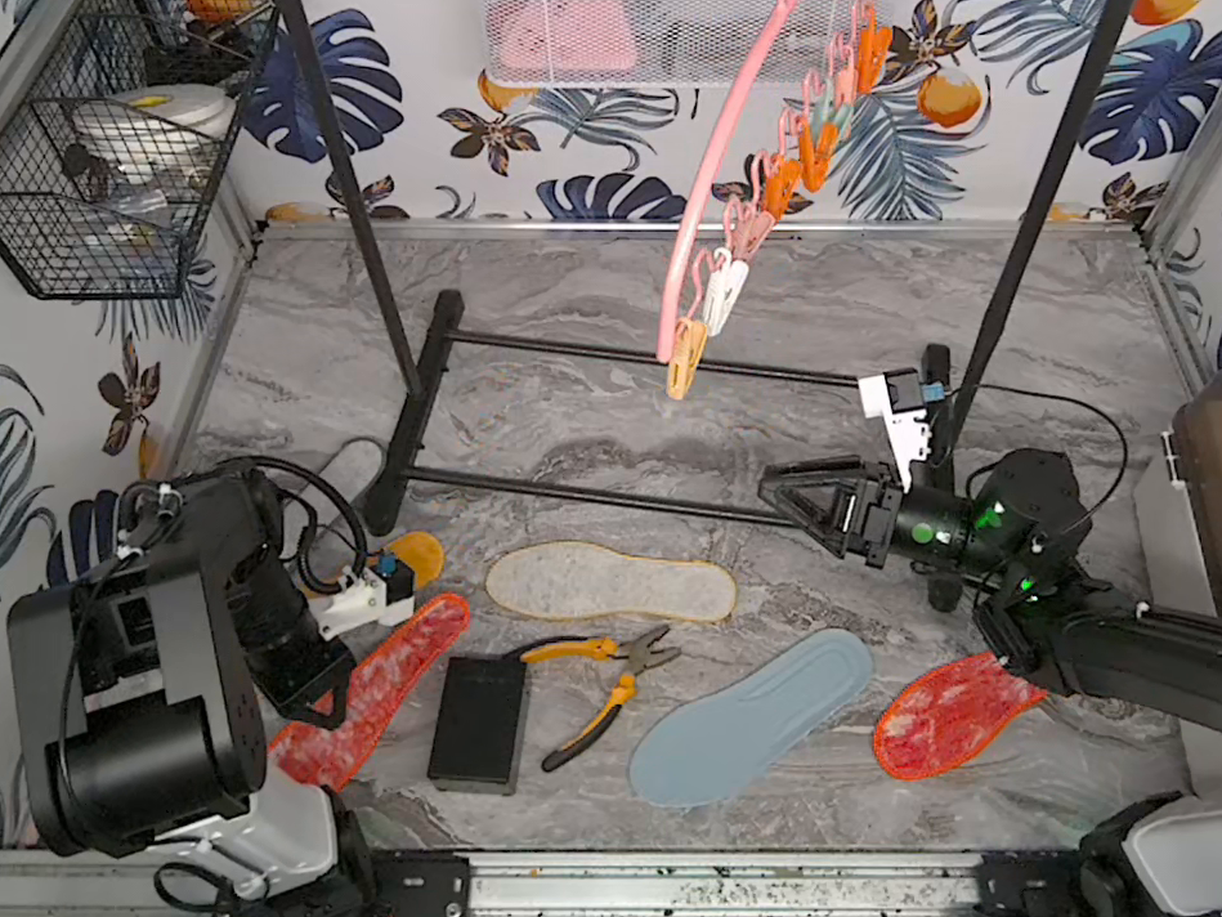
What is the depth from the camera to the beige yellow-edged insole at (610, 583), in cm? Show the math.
Real size ≈ 24.5 cm
Edges: (484, 579), (737, 587)
Apparent size = √((737 − 484)² + (587 − 579)²) = 253 px
Focal length ≈ 960 px
Distance = focal length × real size ÷ apparent size = 960 × 24.5 ÷ 253 = 93.0 cm
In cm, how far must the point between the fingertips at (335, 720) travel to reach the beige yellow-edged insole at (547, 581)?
22.1
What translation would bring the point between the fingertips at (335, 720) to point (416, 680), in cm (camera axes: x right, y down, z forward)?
6.3, -2.3, 3.3
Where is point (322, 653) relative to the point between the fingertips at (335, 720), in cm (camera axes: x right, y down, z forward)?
1.1, -8.0, -6.4
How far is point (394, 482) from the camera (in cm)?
98.7
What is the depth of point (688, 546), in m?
0.964
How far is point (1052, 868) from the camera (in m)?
0.775
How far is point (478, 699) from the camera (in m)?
0.833
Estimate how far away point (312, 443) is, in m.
1.046
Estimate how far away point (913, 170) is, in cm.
122.1
